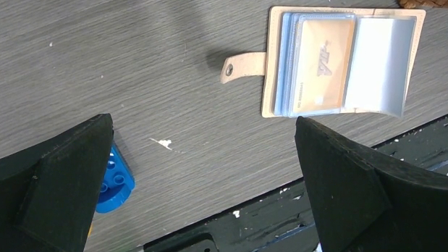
Question: How far does the beige card holder @ 254,63 lie from the point of view of this shot?
Answer: 28.0 centimetres.

Question: is the beige card holder @ 254,63 on the gripper's right side
Answer: Yep.

